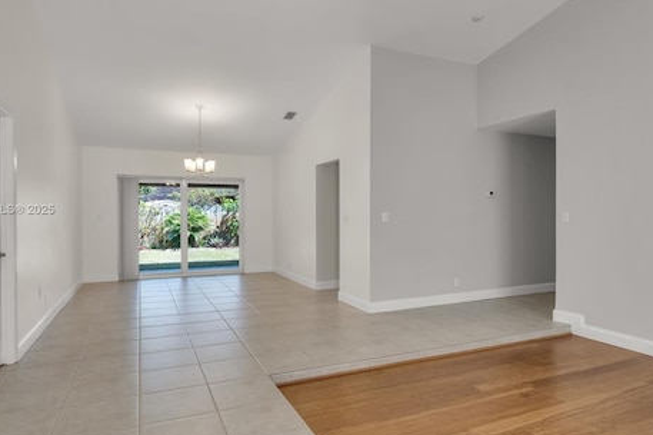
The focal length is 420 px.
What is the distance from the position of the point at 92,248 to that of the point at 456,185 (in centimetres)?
621

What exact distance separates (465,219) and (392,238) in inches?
46.4

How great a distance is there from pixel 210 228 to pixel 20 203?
15.7 feet

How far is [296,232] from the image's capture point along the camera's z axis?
7493 mm

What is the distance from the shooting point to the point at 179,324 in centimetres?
463

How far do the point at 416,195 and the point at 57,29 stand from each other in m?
4.35

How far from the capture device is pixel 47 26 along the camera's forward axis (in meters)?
4.21

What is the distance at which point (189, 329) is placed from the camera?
4.39m

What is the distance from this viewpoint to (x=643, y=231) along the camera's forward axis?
3889 millimetres

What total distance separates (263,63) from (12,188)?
9.77ft

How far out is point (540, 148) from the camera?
20.5 feet

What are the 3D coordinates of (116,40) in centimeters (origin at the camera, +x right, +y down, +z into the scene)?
(-226, -190, 449)

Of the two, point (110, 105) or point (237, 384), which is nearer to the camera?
point (237, 384)

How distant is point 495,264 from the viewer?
5.89 m

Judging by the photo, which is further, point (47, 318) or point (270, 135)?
point (270, 135)

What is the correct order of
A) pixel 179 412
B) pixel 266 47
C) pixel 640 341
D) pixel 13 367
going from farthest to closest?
pixel 266 47
pixel 640 341
pixel 13 367
pixel 179 412

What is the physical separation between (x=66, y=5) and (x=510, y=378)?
5.13 m

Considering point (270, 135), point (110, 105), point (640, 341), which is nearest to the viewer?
point (640, 341)

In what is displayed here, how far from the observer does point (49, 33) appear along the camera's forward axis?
4318 millimetres

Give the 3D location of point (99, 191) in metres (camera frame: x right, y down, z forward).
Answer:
(-4.02, -0.47, 7.44)

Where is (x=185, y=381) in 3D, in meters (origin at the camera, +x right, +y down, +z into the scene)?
(-1.03, 1.19, 3.07)

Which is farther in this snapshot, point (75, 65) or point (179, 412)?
point (75, 65)

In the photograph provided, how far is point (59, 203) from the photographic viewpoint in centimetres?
525
